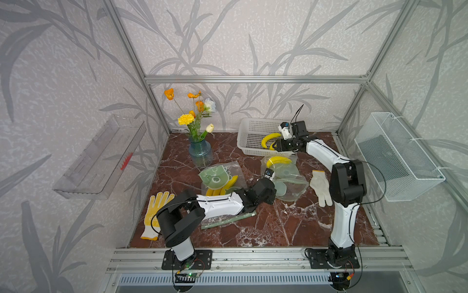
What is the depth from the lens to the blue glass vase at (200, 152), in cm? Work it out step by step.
Actual span ≈ 12.1 cm
Edge pixels: (189, 152), (211, 152)
Span in the image = 211 - 189 = 22 px
Focal length ≈ 180 px
Distance from the camera = focal length · actual span / span in the image = 180 · 12.1 / 22 = 99.0 cm
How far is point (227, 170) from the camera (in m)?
0.987
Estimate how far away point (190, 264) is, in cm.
72.9
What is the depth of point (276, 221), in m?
0.855
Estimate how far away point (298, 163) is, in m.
1.067
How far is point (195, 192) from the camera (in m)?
0.963
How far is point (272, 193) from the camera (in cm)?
76.4
